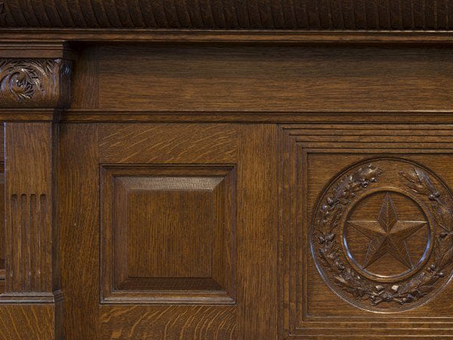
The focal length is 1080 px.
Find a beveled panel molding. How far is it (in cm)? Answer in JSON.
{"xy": [166, 234], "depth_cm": 214.0}
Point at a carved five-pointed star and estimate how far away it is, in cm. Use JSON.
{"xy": [387, 235], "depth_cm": 215.4}
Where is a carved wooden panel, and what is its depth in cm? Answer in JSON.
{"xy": [386, 235], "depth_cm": 215.4}
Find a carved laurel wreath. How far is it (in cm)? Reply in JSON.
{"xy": [363, 283], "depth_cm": 216.0}
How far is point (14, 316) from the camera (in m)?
2.09
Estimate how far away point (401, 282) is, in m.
2.16
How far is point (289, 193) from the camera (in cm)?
214.4
